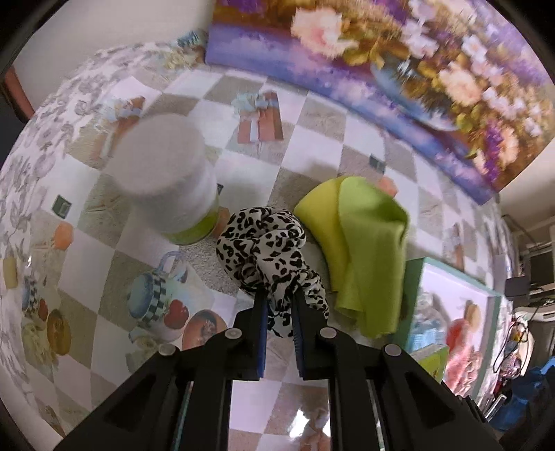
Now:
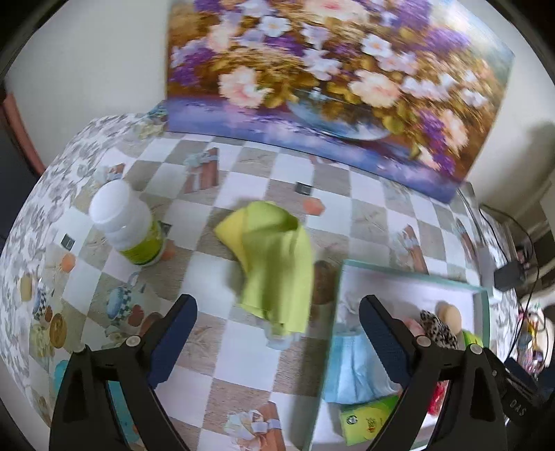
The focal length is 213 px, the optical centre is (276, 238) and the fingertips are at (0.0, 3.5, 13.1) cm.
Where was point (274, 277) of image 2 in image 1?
[380, 275]
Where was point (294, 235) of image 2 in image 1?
[404, 228]
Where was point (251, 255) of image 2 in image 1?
[351, 244]
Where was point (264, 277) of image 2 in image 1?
[369, 274]
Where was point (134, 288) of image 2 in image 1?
[169, 276]
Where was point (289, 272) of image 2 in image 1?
[398, 271]
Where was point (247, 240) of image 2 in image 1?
[348, 225]
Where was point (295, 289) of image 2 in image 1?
[396, 289]
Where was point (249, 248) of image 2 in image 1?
[351, 235]
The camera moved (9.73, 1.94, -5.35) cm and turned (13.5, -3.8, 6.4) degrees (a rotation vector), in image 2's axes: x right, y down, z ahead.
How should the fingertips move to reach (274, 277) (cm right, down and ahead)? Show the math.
In image 1: (380, 275)
Lens distortion: too large to triangulate
Depth ≈ 17.9 cm
Right of the camera = (x - centre x) × depth / focal length = (274 - 276) × 17.9 / 213 = -0.2 cm
Down from the camera = (y - centre y) × depth / focal length = (277 - 238) × 17.9 / 213 = 3.3 cm
From the fingertips = (right, down, depth) - fingertips = (-0.2, 3.3, 17.9) - (0.0, 3.5, 13.1) = (-0.2, -0.2, 4.8) cm
Between the fingers? no
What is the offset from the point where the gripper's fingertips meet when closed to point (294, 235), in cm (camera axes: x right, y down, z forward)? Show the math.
In image 1: (404, 228)
Lens distortion: too large to triangulate
Depth ≈ 19.4 cm
Right of the camera = (x - centre x) × depth / focal length = (294 - 276) × 19.4 / 213 = 1.6 cm
Down from the camera = (y - centre y) × depth / focal length = (235 - 238) × 19.4 / 213 = -0.3 cm
From the fingertips = (right, down, depth) - fingertips = (1.6, -0.3, 19.4) - (0.0, 3.5, 13.1) = (1.6, -3.8, 6.3) cm
Between the fingers? no
